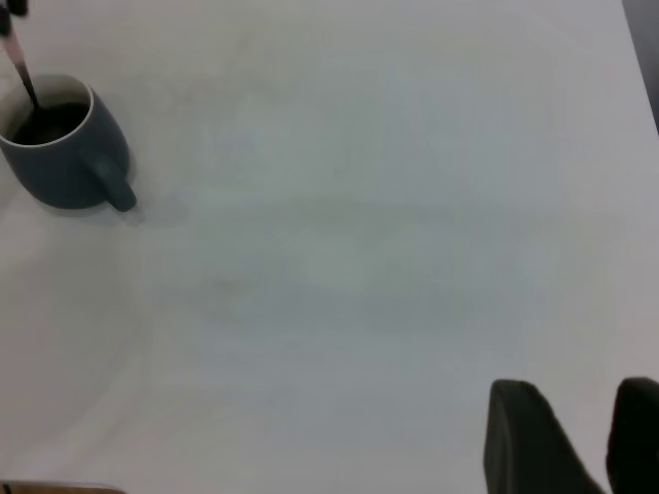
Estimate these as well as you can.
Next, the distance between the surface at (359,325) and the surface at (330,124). ~21 cm
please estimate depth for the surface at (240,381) ~48 cm
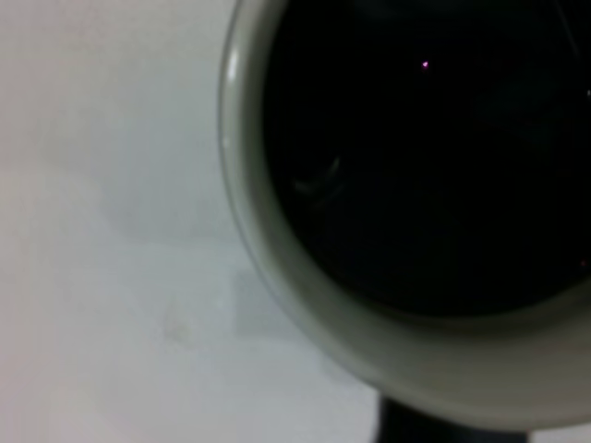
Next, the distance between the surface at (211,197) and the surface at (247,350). ~6 cm
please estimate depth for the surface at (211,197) ~18 cm
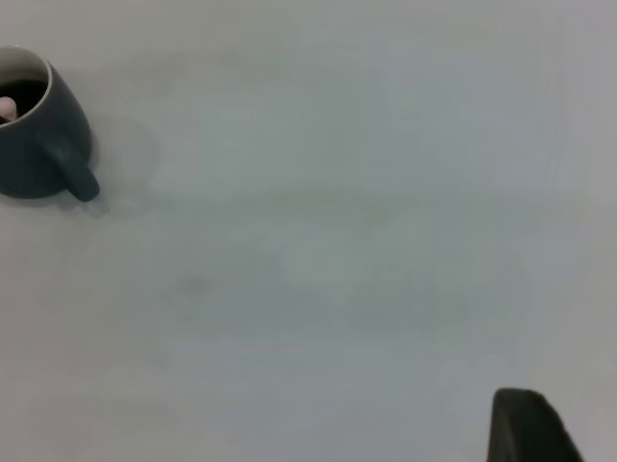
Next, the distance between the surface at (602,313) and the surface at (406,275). ~14 cm
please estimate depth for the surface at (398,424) ~47 cm
